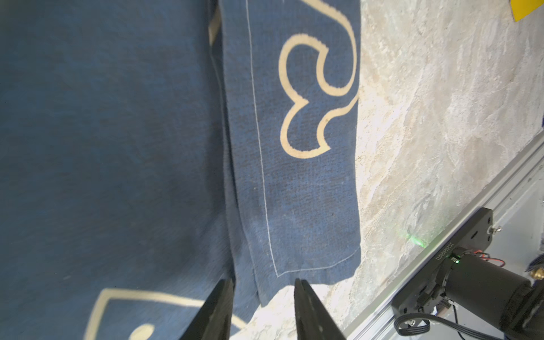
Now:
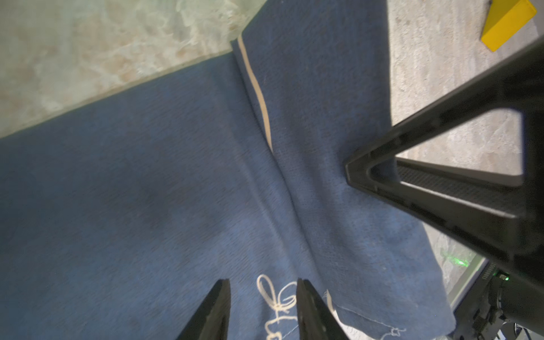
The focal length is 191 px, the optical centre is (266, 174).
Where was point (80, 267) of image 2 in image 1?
out of view
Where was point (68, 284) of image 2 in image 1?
out of view
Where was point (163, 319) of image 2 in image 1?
[59, 262]
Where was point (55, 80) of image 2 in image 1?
out of view
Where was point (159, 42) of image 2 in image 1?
out of view
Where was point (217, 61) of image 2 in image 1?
out of view
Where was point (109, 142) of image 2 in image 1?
out of view
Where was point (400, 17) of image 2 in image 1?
out of view
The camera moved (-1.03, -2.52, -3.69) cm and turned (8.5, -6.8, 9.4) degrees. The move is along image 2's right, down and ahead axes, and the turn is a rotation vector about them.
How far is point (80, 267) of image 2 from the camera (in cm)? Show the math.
Match in image 1: out of view, so can't triangulate
Depth by eye ≈ 12.0 cm
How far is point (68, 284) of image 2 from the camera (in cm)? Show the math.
Match in image 1: out of view, so can't triangulate
Depth by eye ≈ 11.9 cm
